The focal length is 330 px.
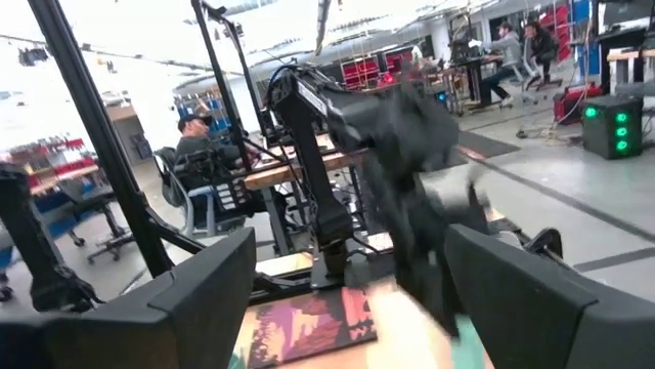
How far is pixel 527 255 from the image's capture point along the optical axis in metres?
0.081

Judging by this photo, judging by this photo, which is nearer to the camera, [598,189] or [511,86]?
[598,189]

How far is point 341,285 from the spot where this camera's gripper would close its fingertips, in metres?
0.588

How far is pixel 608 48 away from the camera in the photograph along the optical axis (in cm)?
328.5

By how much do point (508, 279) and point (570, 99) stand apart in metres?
4.898

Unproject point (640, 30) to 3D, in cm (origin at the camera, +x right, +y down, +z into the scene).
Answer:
(284.6, -136.6, 297.9)

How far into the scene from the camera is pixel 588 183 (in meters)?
2.588

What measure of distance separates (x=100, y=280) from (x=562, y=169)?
4420mm

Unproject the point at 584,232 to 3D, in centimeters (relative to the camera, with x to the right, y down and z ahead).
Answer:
(160.4, 31.5, 202.9)

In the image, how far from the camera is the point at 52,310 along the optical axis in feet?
2.264

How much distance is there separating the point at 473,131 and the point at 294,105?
16.139 ft

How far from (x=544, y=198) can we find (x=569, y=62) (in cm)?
380.2

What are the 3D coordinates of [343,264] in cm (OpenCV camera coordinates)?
(3.5, 17.2, 68.1)

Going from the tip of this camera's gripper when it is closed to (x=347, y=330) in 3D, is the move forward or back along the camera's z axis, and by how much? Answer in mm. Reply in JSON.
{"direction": "forward", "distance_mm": 440}

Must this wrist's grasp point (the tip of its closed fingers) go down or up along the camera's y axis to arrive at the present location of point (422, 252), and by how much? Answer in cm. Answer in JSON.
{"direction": "down", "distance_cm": 5.2}

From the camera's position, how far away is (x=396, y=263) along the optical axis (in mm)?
339

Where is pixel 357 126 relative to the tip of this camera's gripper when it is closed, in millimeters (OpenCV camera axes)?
(26, -82, 275)

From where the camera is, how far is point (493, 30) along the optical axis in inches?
198.99

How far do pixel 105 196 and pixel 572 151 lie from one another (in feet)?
16.042

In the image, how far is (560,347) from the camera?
0.205ft

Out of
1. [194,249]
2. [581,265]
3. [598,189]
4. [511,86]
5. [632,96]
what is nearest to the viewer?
[194,249]

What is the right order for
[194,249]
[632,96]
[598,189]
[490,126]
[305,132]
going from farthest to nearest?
[490,126], [632,96], [598,189], [194,249], [305,132]

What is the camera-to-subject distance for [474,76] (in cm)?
539.3

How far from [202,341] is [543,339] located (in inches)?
2.74

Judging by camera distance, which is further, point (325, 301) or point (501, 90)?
point (501, 90)

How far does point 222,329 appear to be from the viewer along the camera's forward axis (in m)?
0.077
